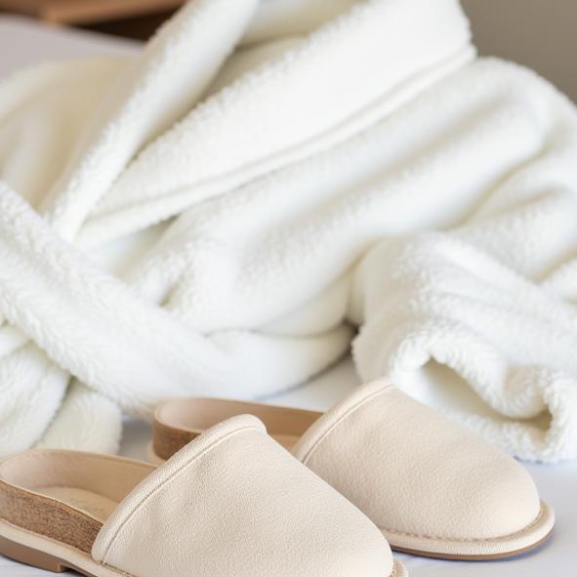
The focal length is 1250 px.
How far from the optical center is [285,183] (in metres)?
1.13

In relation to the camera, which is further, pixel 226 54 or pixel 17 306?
pixel 226 54

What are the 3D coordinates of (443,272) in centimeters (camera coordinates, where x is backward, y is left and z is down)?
(-101, -12, -1)

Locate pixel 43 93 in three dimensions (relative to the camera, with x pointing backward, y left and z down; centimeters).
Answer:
(-133, 26, -21)

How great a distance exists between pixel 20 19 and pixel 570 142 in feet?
5.44

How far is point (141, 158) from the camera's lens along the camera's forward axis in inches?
43.6

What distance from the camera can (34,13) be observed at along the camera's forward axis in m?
2.84

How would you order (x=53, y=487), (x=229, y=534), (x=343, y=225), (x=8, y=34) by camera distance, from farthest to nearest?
(x=8, y=34) → (x=343, y=225) → (x=53, y=487) → (x=229, y=534)

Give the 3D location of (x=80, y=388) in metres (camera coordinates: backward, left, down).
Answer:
(-1.00, 0.17, 0.08)

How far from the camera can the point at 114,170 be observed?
1104 mm

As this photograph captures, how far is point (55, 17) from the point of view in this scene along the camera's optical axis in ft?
9.33

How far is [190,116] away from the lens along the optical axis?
113 centimetres

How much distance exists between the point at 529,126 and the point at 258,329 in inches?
14.2

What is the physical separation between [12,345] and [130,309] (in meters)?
0.10

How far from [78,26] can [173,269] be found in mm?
2232

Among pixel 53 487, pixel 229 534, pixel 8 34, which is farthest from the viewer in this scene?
pixel 8 34

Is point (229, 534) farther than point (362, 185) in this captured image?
No

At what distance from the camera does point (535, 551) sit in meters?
0.80

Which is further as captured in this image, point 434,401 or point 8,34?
point 8,34

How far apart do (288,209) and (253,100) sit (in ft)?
0.34

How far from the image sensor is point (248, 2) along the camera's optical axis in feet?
4.16

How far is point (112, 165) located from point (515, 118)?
40 centimetres

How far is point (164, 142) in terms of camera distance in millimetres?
1111
